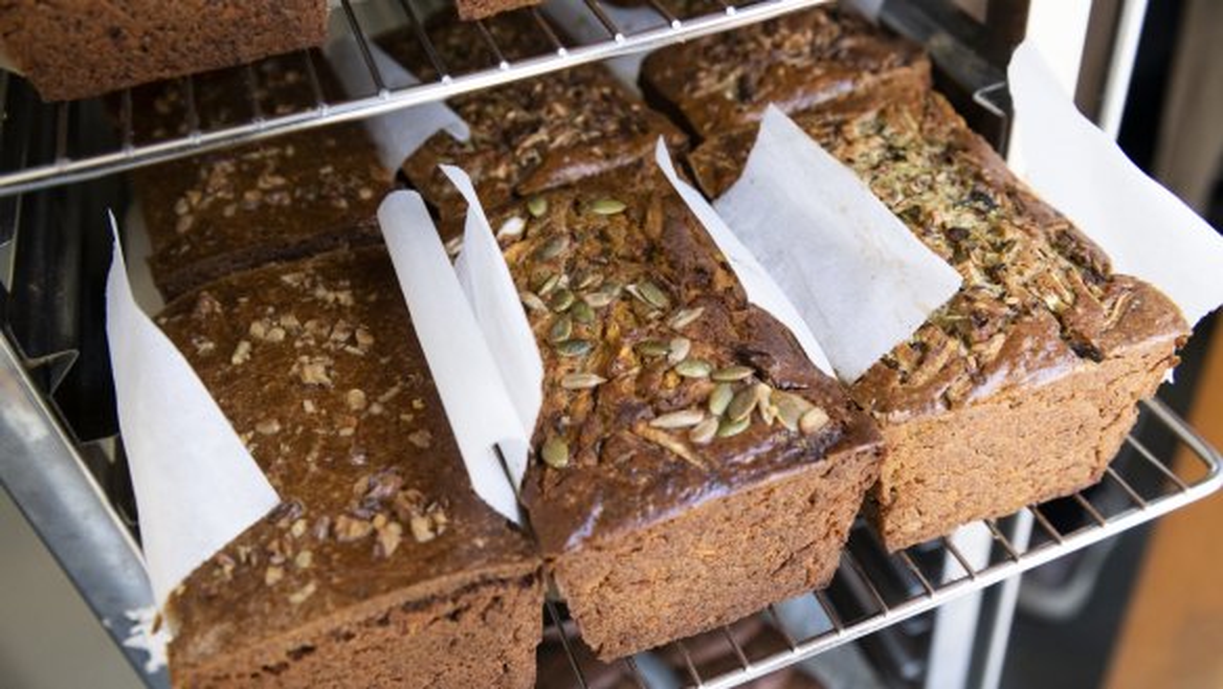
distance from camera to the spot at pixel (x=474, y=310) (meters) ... 0.623
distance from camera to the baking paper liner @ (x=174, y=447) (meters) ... 0.579
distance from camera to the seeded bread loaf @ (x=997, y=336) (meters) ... 0.617
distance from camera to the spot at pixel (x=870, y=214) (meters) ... 0.644
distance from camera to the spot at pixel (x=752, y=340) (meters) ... 0.615
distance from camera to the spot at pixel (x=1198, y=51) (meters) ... 0.756
